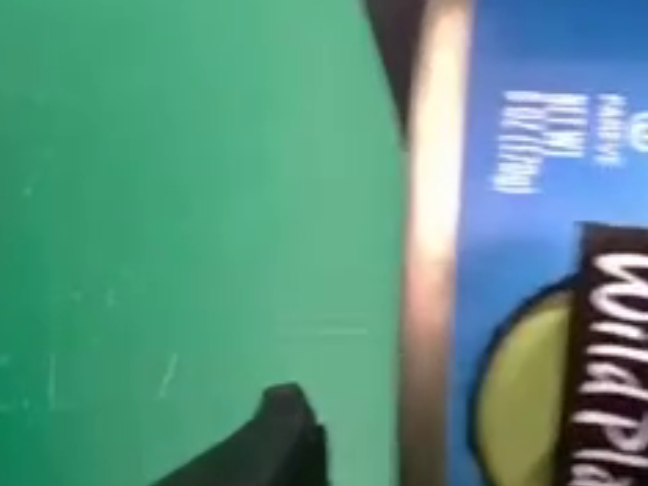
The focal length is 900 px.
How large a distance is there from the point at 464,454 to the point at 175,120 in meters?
0.31

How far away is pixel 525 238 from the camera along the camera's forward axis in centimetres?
7.2

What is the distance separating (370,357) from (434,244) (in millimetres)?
216

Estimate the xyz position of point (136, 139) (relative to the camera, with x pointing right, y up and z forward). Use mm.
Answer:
(-71, 40, 367)

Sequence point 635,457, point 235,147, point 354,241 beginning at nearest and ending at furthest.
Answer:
1. point 635,457
2. point 354,241
3. point 235,147

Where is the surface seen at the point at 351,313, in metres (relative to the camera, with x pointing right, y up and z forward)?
(0.010, -0.024, 0.299)

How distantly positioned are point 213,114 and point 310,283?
9.4 centimetres

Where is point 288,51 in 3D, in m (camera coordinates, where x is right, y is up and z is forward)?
(-0.013, 0.079, 0.381)

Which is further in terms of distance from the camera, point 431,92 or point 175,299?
point 175,299

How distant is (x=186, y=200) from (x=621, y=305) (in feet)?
0.93

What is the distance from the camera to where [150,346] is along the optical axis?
308 millimetres

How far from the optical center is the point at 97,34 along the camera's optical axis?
0.41m

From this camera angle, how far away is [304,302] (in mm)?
306

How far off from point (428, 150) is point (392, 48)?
33mm

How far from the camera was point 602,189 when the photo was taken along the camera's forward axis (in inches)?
2.79

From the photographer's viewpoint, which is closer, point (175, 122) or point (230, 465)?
point (230, 465)

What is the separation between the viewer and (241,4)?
1.327 ft

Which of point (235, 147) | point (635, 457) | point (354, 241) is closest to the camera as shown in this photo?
point (635, 457)

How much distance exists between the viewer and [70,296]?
32.7 centimetres

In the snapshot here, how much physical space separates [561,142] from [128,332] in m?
0.26

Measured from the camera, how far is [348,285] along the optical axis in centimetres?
30.6

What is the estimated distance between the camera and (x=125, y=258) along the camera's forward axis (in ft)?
1.09

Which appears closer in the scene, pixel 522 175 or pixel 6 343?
pixel 522 175
